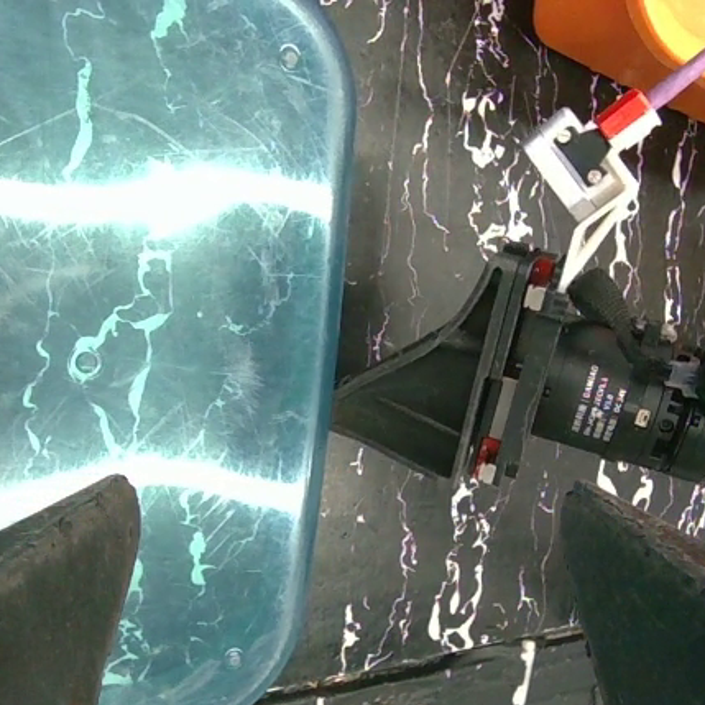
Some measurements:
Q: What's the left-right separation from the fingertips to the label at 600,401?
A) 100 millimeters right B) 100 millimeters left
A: A) 100 millimeters right
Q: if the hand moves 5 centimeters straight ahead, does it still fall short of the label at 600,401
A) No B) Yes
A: B) Yes
